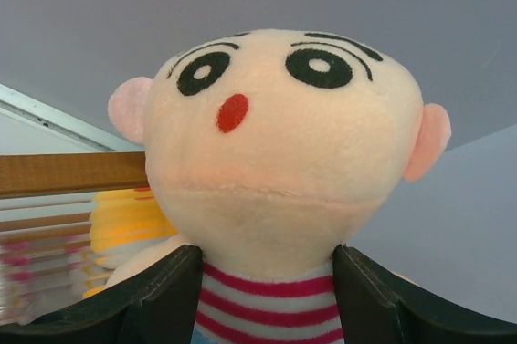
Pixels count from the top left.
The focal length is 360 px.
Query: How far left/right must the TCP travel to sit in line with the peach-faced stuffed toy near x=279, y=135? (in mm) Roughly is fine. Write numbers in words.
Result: Six millimetres to the right
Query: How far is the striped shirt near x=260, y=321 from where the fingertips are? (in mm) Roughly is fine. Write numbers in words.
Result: Thirty-one millimetres
